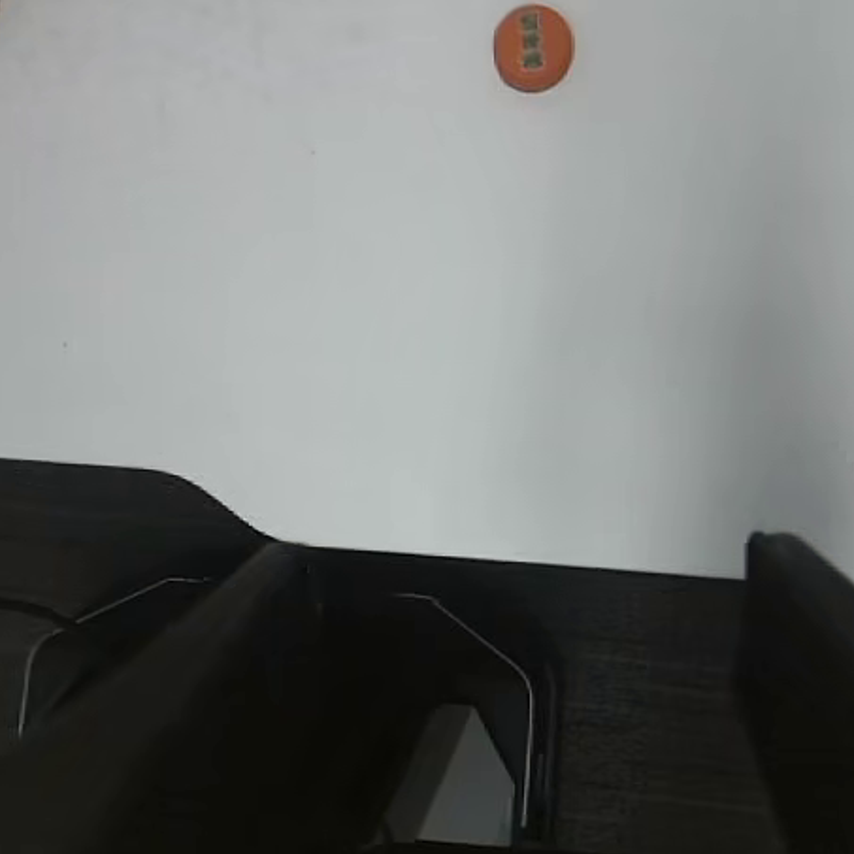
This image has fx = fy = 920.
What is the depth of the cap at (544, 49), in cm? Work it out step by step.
True size: about 2.9 cm
Edge pixels: (494, 49), (574, 49)
Size in the image = 574 - 494 = 80 px
Distance = focal length * true size / size in the image = 920 * 2.9 / 80 = 33.4 cm
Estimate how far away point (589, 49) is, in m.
0.347
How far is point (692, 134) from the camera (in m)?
0.344
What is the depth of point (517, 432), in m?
0.343
